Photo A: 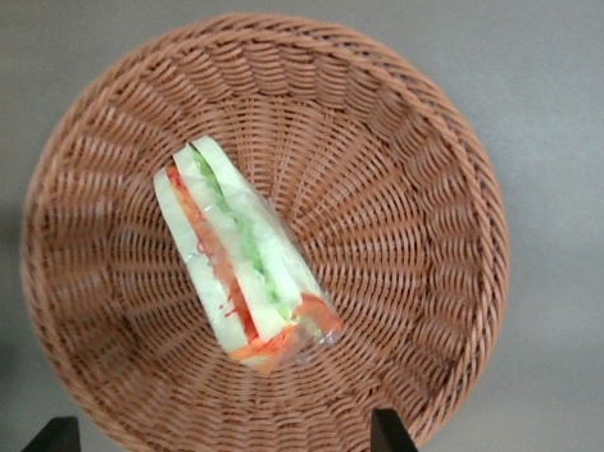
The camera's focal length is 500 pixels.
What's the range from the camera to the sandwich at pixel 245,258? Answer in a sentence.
The estimated depth of the sandwich at pixel 245,258 from the camera is 245 millimeters.

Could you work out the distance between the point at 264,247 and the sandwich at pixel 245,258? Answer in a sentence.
Going straight from the point at 264,247 to the sandwich at pixel 245,258 covers 11 millimeters.

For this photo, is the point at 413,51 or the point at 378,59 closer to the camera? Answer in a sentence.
From the camera's viewpoint, the closer of the point at 413,51 and the point at 378,59 is the point at 378,59.

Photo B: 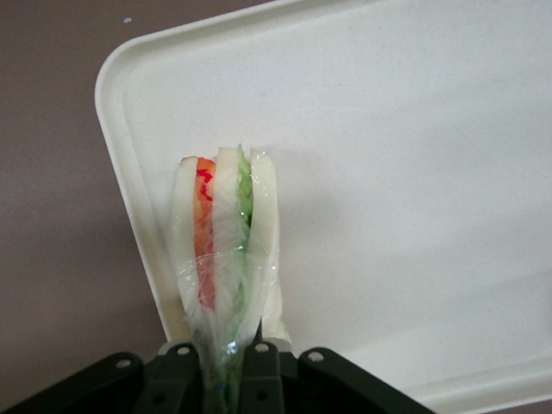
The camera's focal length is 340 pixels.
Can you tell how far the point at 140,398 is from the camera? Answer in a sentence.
The point at 140,398 lies at roughly 84 millimeters from the camera.

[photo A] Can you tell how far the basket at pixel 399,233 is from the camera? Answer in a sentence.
The scene depth at the basket at pixel 399,233 is 331 millimeters.

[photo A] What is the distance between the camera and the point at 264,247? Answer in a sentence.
Looking through the camera, the point at 264,247 is about 248 millimeters away.

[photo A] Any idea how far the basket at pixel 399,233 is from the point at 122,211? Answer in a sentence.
The distance of the basket at pixel 399,233 from the point at 122,211 is about 187 millimeters.

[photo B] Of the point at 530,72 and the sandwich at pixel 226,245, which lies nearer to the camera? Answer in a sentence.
Weighing the point at 530,72 against the sandwich at pixel 226,245 for camera distance, the nearer is the sandwich at pixel 226,245.

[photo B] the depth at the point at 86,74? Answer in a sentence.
The distance from the camera to the point at 86,74 is 199 millimeters.

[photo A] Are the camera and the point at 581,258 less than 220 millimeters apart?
No

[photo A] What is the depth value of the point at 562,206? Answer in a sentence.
Measured from the camera, the point at 562,206 is 341 millimeters away.

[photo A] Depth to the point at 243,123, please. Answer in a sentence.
The point at 243,123 sits 328 millimeters from the camera.

